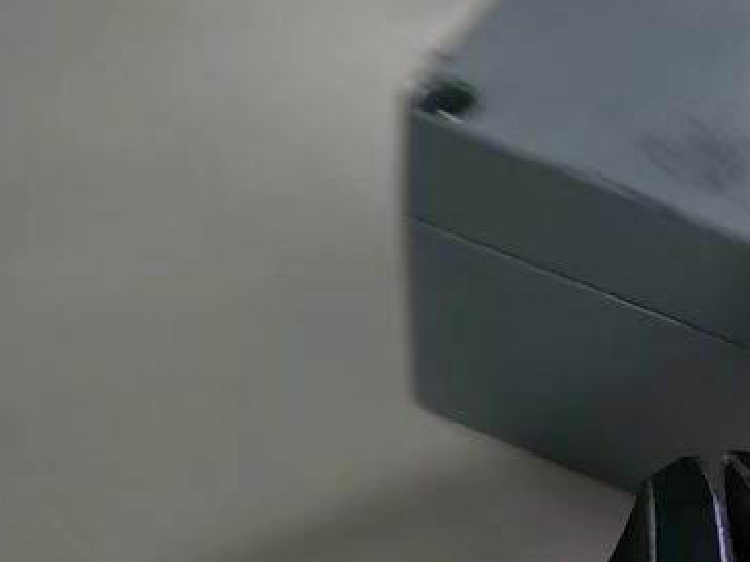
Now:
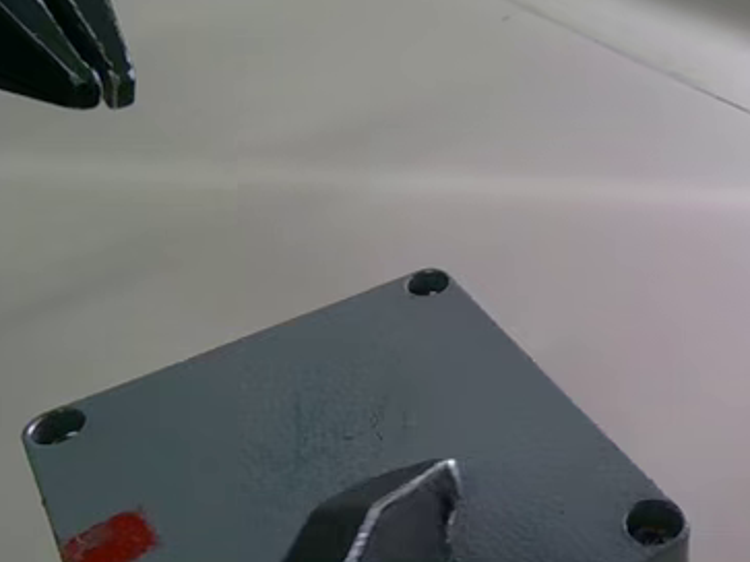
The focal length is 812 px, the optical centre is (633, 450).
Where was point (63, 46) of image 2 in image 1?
out of view
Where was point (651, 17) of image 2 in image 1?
out of view
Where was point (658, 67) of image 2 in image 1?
out of view
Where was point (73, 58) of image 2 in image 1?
out of view
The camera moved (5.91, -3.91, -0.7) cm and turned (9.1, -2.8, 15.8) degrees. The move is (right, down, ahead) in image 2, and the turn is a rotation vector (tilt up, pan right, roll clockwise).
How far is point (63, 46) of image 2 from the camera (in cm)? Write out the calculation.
Match in image 1: out of view, so can't triangulate
Depth by eye ~ 13.8 cm
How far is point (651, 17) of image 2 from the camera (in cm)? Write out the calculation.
Match in image 1: out of view, so can't triangulate
Depth by eye ~ 38.3 cm
